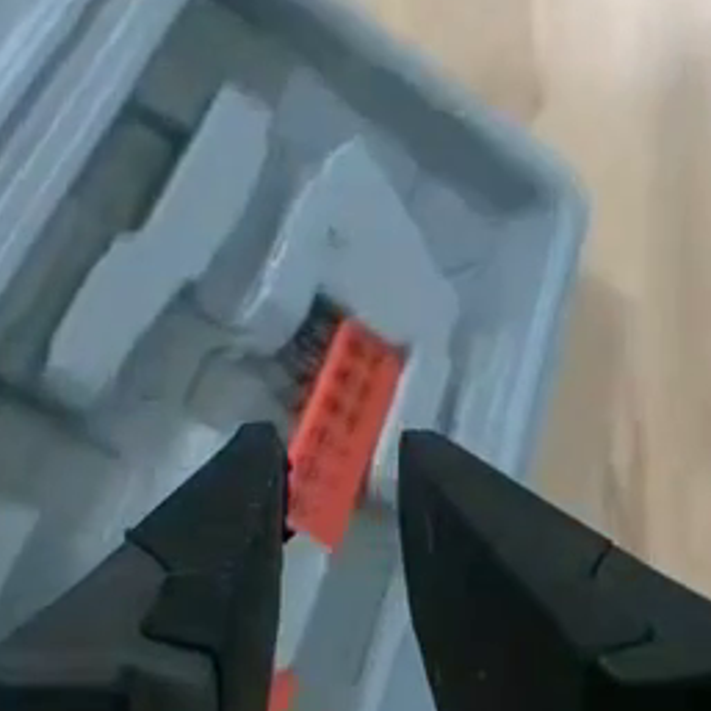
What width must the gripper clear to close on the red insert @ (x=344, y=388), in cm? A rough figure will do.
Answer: The red insert @ (x=344, y=388): about 2 cm.
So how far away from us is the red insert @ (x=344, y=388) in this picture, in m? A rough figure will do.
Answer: Depth: 0.19 m.
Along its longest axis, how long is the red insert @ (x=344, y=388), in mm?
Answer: Approximately 46 mm.
